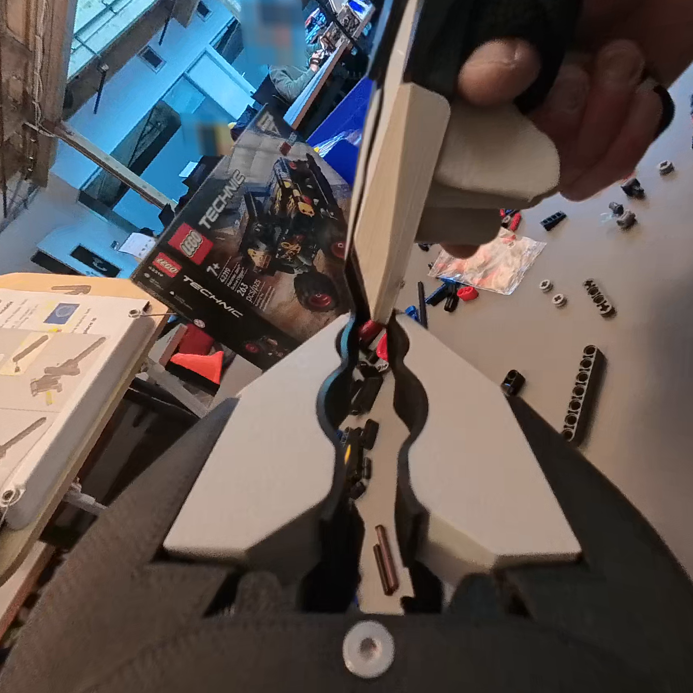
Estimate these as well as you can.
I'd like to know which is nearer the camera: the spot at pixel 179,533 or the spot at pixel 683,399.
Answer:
The spot at pixel 179,533, by the look of it.
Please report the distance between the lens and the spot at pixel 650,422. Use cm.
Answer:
Approximately 17.6 centimeters.
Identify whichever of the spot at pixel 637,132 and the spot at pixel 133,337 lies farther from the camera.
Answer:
the spot at pixel 133,337
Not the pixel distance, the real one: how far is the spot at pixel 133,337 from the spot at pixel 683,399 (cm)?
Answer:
I'd say 43.5 centimeters.
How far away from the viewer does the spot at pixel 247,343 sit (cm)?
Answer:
Approximately 42.3 centimeters.
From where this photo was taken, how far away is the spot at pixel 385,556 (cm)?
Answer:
Estimated at 24.4 centimeters.
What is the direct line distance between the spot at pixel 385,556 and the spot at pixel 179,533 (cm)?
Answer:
They're about 20.7 centimeters apart.
